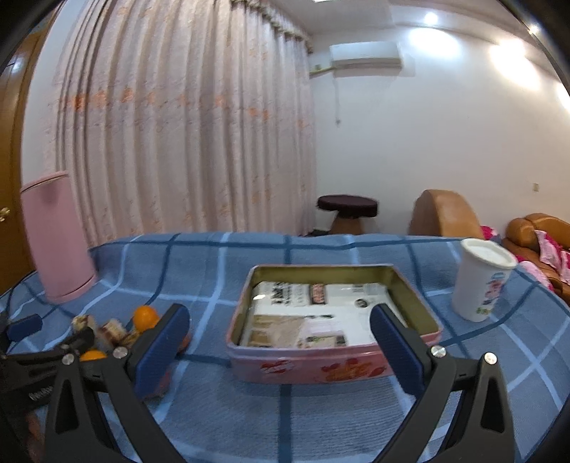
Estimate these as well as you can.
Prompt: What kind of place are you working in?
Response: You are at a cloth-covered table in a room with curtains, pale walls and an air conditioner high on the wall.

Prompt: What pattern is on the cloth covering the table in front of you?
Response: The cloth has a checked pattern of blue and white with darker lines crossing it.

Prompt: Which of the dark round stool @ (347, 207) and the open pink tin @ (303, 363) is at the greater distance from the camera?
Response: dark round stool

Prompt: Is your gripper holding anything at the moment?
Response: The black gripper parts on the right have nothing between them, and no object is clearly being held.

